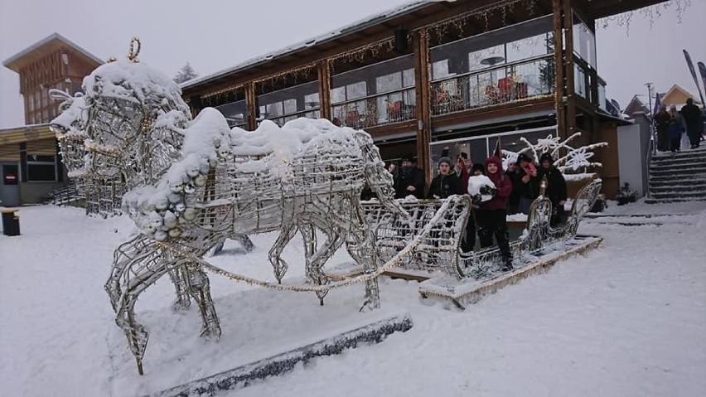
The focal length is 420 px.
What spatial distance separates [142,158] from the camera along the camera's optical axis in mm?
3424

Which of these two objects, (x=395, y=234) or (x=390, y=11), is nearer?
(x=395, y=234)

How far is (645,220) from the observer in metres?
9.44

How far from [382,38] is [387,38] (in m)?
0.22

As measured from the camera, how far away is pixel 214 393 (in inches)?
122

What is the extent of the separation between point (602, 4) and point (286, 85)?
12226 millimetres

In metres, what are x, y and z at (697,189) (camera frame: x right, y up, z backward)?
(9.56, 0.25, -11.70)

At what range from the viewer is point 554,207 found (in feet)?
24.5

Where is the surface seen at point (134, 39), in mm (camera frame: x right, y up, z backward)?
(-1858, 1354, -3584)

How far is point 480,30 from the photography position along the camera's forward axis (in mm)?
13648

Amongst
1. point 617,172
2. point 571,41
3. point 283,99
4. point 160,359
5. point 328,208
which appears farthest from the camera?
point 283,99

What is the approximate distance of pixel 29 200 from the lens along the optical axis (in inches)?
819

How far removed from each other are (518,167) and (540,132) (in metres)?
4.62

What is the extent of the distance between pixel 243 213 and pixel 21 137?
68.8ft

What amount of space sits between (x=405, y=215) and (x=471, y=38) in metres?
10.5

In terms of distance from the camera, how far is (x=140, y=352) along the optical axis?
3301 mm

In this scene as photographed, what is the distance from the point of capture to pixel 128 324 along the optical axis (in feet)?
10.8

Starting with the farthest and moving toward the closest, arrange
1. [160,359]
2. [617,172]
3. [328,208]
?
[617,172]
[328,208]
[160,359]

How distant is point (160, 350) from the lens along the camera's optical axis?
3822 millimetres

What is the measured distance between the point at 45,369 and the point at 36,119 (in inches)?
622

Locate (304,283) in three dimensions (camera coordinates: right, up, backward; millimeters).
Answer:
(-646, -1127, -5617)

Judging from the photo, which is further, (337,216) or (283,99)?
(283,99)
